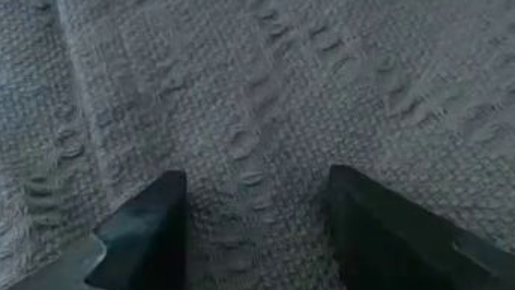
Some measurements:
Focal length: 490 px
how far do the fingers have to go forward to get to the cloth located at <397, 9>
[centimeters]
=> 3.2
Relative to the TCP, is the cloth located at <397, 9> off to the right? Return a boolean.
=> true
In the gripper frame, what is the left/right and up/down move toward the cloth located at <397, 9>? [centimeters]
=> right by 3.7 and up by 3.7
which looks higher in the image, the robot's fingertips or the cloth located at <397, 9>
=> the cloth located at <397, 9>
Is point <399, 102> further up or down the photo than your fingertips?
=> up
